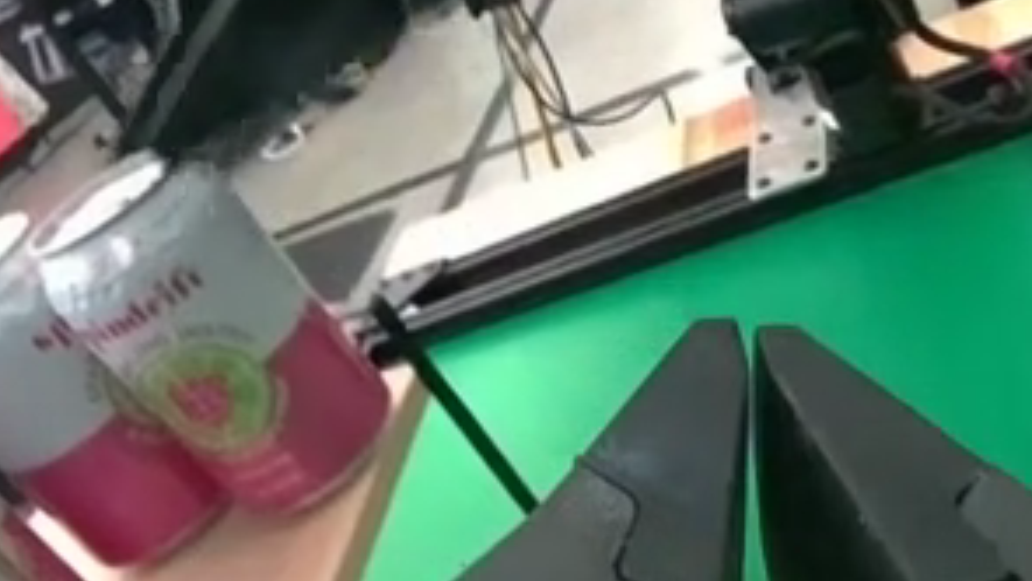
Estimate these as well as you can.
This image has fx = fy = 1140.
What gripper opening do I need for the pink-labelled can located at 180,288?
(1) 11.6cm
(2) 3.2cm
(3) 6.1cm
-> (3)
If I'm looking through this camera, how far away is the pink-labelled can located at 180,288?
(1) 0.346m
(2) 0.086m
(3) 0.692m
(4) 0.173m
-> (1)
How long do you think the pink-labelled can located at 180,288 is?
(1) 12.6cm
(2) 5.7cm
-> (1)
